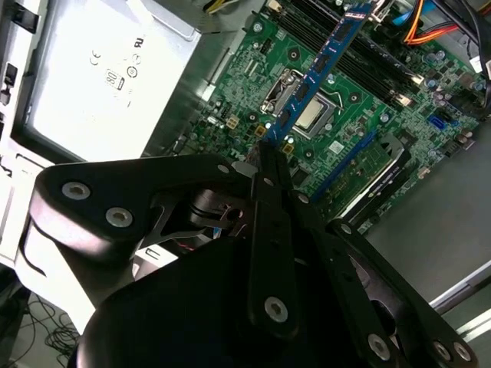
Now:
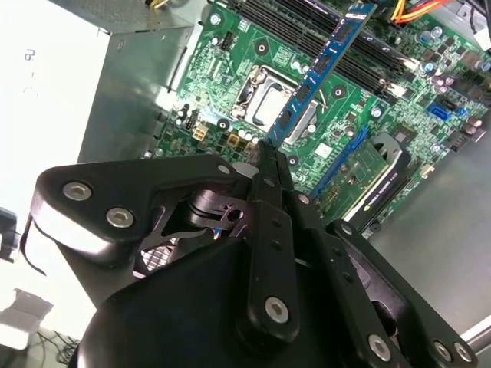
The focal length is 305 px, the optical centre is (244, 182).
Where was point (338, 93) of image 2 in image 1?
[354, 98]
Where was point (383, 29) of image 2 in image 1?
[397, 49]
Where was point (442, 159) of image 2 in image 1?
[437, 163]
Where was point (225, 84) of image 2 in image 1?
[259, 82]
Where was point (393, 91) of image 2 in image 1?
[401, 101]
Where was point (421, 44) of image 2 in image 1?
[427, 63]
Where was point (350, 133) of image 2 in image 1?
[361, 134]
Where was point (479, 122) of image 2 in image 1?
[470, 133]
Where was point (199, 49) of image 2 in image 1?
[241, 51]
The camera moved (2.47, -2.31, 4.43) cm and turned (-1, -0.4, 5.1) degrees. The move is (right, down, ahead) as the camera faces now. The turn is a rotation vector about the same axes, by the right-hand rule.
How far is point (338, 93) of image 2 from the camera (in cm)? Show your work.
Same point in image 1: (354, 98)
Lens distortion: small
With the camera's turn undone = (354, 98) rotated by (1, 0.4, -5.1) degrees = (349, 82)
Disparity in x = 349 - 338 = 11 px
Pixels from centre = 349 - 244 = 105 px
Depth = (focal length · move right - pixels from centre · move ahead) / disparity = (305 · 2.47 - 105 · 4.43) / 11 = (753.35 - 465.15) / 11 = 288.2 / 11 = 26.2 cm
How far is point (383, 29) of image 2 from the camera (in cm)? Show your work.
Same point in image 1: (397, 49)
Lens distortion: small
With the camera's turn undone = (397, 49) rotated by (1, 0.4, -5.1) degrees = (388, 29)
Disparity in x = 388 - 383 = 5 px, too small to triangulate
Depth ≈ 23.4 cm
